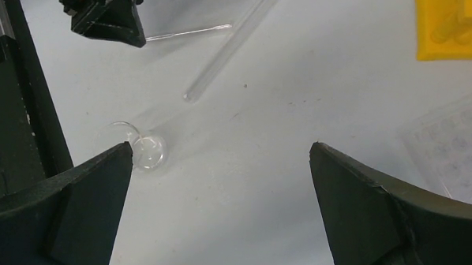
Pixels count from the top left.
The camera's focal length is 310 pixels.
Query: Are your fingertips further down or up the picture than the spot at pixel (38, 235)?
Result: In the picture, the fingertips appear further up.
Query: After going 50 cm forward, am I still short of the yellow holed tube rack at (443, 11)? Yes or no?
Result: No.
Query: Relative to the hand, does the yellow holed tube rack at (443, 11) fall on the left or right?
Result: Looks like right.
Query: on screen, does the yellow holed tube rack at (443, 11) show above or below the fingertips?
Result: In the picture, the yellow holed tube rack at (443, 11) is above the fingertips.
